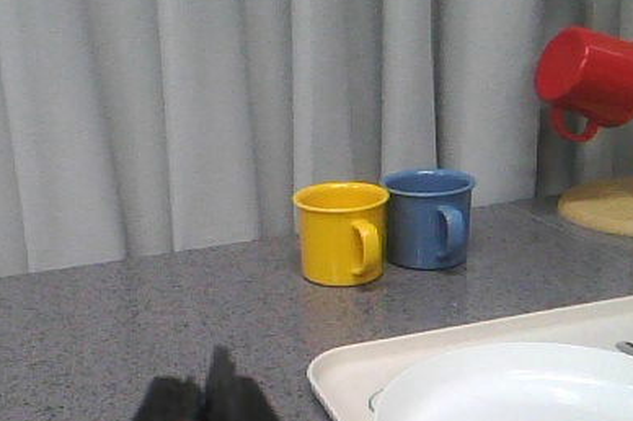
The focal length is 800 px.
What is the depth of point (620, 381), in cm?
46.1
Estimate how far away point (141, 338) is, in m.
0.598
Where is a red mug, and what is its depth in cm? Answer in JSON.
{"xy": [594, 75], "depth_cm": 67.4}
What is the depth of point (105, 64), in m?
0.712
